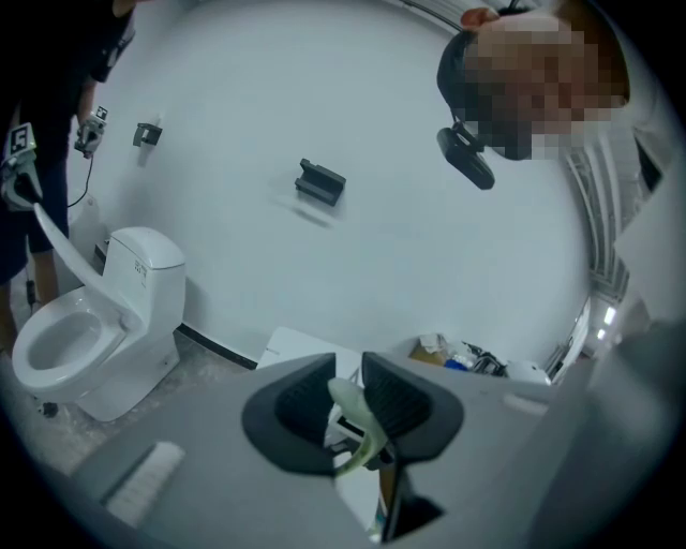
In camera coordinates, the spot at pixel (208, 258) has a depth of 26 inches.
In camera coordinates, the spot at pixel (221, 283) has a depth of 27 inches.
In camera coordinates, the spot at pixel (217, 339) has a depth of 31 inches.
In camera coordinates, the spot at pixel (225, 227) has a depth of 24 inches.
In camera coordinates, the spot at pixel (270, 307) has a depth of 29 inches.
In camera coordinates, the spot at pixel (413, 219) has a depth of 25 inches.
